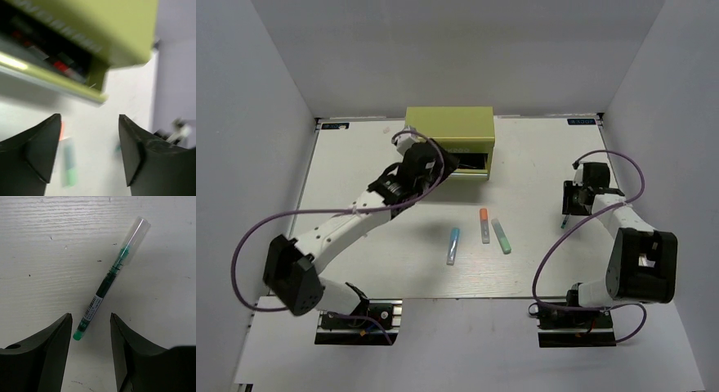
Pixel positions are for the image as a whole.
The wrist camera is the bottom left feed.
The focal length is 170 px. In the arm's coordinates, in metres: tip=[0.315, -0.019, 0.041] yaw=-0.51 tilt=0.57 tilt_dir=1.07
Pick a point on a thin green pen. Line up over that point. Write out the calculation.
Thin green pen: pixel (108, 285)
Where the gripper would land: (92, 306)
Gap right in the picture: about 0.016 m
Gap up in the picture: about 0.023 m
Picture right, in the arm's axes = (cos(yaw), sin(yaw)) = (cos(-0.51), sin(-0.51)) = (0.873, -0.488)
Picture up, in the arm's axes = (-sin(yaw), cos(yaw)) = (0.488, 0.873)
Move = gap right * picture right + gap up * picture up = 0.016 * (0.873, -0.488) + 0.023 * (0.488, 0.873) = (0.025, 0.012) m
New position = tip + move = (0.315, -0.019) + (0.025, 0.012) = (0.340, -0.007) m
Distance to move = sqrt(0.025^2 + 0.012^2) = 0.028 m
Lined up before moving (within 0.02 m)? 0.028 >= 0.02, so no
